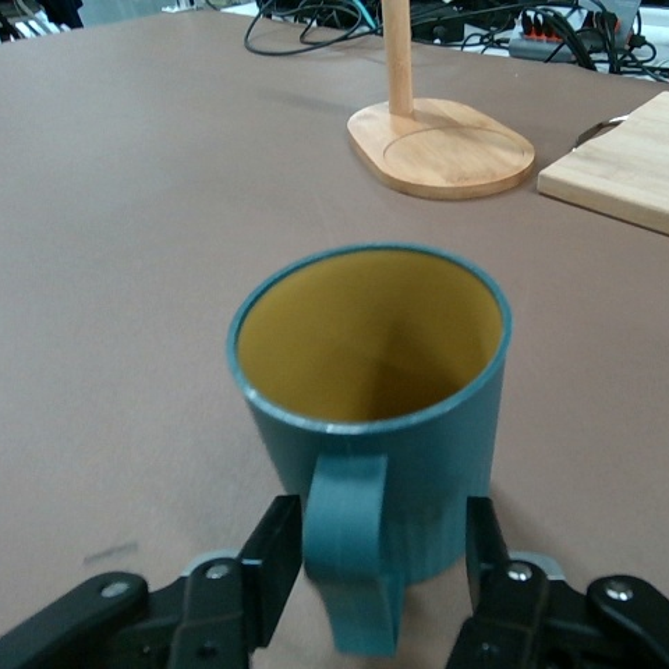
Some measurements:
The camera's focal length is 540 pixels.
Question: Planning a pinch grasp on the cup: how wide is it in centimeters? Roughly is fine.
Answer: about 7 centimetres

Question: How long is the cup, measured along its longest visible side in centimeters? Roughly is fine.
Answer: about 12 centimetres

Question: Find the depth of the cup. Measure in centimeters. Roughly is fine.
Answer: about 21 centimetres

